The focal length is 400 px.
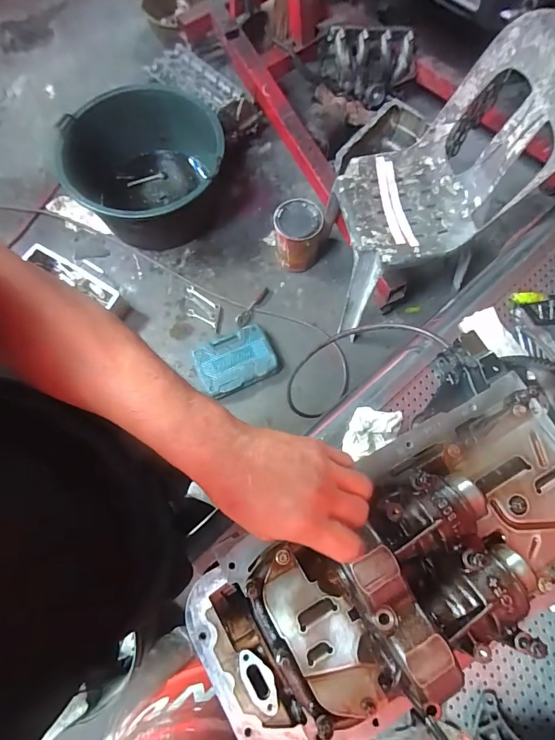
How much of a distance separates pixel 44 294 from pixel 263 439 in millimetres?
191

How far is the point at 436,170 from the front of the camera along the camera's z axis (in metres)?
1.267

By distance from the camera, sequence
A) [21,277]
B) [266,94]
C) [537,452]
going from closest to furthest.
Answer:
[21,277], [537,452], [266,94]

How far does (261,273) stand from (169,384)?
1389 millimetres

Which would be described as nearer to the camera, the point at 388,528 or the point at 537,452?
the point at 388,528

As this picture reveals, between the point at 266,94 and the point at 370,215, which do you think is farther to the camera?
the point at 266,94

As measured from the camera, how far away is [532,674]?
0.615m

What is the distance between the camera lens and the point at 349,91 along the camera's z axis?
6.482 ft

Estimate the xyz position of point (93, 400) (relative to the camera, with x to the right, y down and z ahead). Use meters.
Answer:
(-0.138, 0.024, 0.300)

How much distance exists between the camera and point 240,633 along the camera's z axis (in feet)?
1.298

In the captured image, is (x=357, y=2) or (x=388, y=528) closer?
(x=388, y=528)

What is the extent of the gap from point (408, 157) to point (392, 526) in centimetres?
122.6

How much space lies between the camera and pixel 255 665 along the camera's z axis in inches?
14.90

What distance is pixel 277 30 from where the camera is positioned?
179.0cm

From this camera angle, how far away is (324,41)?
177.2cm

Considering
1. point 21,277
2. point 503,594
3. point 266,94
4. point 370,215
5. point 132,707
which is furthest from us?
point 266,94

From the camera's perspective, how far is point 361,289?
49.61 inches

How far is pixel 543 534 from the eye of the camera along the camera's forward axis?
397 millimetres

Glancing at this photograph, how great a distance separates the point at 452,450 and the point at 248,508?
0.255 meters

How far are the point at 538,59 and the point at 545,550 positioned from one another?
3.538 feet

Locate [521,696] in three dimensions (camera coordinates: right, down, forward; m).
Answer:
(0.389, 0.522, 0.602)

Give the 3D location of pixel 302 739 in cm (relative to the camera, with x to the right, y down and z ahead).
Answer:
(2.3, 35.5, 35.8)

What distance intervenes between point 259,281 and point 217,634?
1.395 meters
